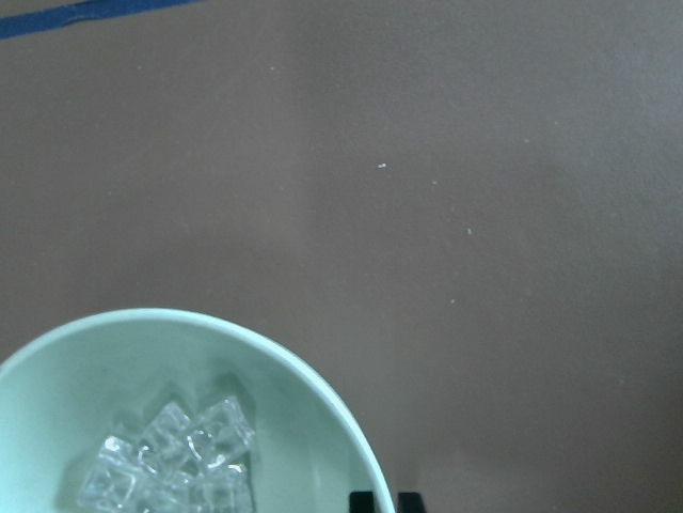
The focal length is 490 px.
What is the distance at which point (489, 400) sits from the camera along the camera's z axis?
172 mm

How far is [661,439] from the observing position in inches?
6.33

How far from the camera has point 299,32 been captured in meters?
0.195

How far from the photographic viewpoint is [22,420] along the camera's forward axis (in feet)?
0.600

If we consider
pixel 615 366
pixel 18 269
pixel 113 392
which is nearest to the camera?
pixel 615 366

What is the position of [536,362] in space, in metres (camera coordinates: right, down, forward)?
(0.067, 0.037, 0.170)

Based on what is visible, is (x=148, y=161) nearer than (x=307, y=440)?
No

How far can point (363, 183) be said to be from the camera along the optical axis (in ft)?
0.611

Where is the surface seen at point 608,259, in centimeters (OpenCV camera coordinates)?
(9.0, 0.1, 16.7)

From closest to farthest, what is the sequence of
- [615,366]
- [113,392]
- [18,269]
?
[615,366], [113,392], [18,269]

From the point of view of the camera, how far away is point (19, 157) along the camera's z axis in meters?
0.219

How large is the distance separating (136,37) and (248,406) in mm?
160

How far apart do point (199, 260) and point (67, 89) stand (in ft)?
0.326

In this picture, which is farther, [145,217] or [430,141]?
[145,217]

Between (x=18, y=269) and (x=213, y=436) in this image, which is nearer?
(x=213, y=436)

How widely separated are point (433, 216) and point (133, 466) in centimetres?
14.4

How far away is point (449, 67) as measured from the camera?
0.597 ft

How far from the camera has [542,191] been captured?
0.567 feet

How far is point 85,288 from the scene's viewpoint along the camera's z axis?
0.208m

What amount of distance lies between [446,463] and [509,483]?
0.072ft

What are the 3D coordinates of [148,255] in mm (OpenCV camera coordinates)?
(-80, 0, 203)

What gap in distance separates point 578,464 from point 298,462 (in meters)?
0.097
